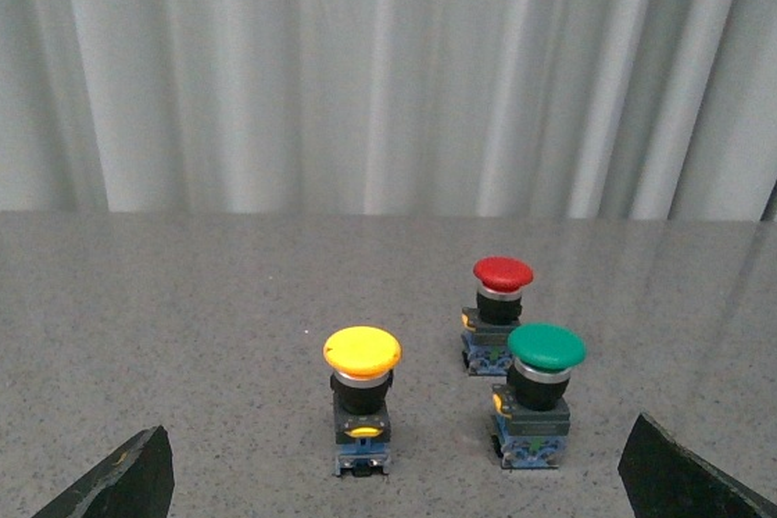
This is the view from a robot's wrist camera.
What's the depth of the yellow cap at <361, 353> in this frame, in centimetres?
27.6
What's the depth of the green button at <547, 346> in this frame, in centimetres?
28.0
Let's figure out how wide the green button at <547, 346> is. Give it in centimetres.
3.6
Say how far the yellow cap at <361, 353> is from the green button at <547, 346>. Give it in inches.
3.7
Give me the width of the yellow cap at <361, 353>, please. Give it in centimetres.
3.8
